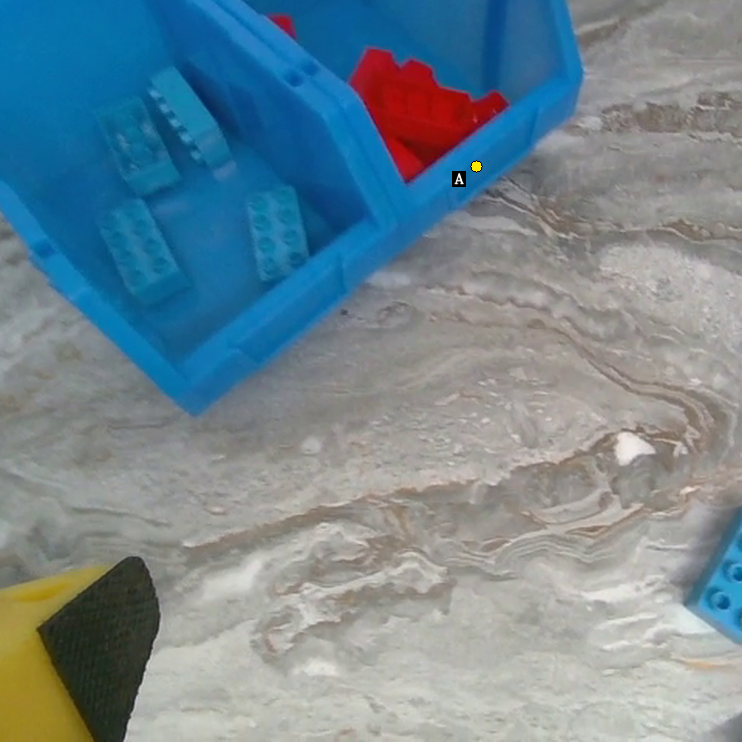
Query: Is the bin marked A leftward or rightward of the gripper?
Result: right
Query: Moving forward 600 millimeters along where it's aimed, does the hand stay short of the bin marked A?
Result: No
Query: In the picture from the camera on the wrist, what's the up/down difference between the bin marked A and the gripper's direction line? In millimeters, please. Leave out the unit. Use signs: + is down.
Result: -27
